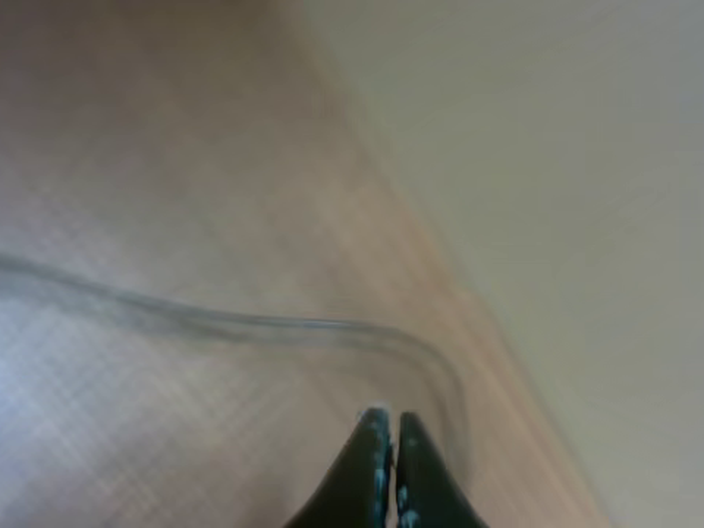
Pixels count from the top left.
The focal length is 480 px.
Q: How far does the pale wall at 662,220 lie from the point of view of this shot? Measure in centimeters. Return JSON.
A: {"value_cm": 20.5}
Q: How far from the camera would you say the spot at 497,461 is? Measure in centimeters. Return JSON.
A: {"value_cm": 26.7}
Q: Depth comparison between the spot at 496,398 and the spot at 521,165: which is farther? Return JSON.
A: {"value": "spot at 496,398"}
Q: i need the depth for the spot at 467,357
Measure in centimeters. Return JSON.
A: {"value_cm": 28.1}
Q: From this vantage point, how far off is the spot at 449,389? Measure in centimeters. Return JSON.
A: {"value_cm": 26.5}
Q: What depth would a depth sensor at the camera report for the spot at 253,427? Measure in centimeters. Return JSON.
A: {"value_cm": 20.0}
